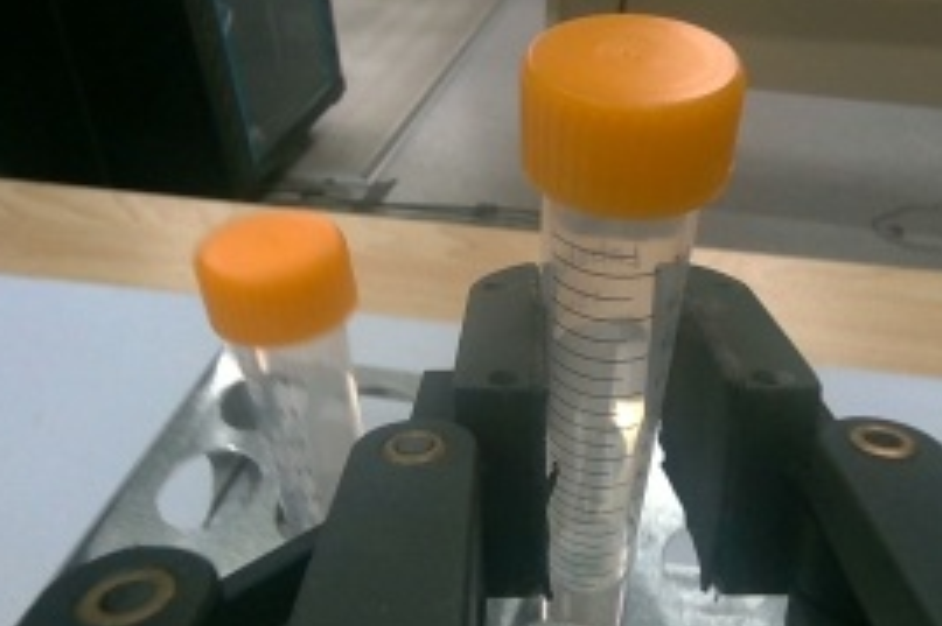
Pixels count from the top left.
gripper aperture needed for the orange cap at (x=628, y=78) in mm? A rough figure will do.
18

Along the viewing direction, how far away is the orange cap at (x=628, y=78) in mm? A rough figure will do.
63

